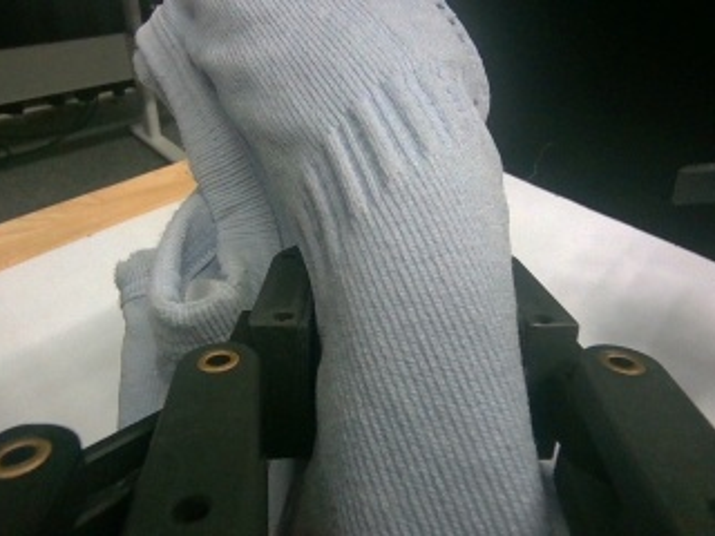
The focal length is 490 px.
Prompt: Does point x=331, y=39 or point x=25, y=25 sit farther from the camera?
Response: point x=25, y=25

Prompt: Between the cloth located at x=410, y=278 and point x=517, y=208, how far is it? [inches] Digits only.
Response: 18.7

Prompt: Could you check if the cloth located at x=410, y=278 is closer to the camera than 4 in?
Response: Yes.

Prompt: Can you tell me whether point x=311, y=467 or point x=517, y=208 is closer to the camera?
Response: point x=311, y=467

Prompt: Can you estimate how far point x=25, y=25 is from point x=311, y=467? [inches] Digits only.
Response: 77.5

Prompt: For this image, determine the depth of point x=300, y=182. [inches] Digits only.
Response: 3.4

